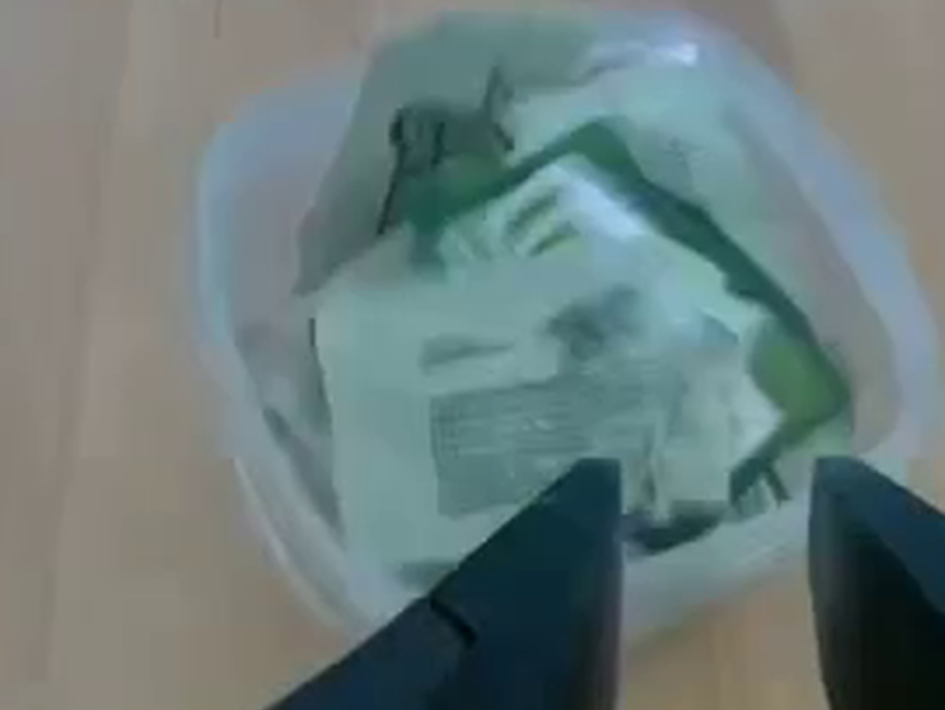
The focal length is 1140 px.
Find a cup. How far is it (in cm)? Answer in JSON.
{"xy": [264, 431], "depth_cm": 13.7}
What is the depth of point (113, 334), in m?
0.194
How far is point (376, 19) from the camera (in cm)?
24.4
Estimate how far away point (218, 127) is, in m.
0.222
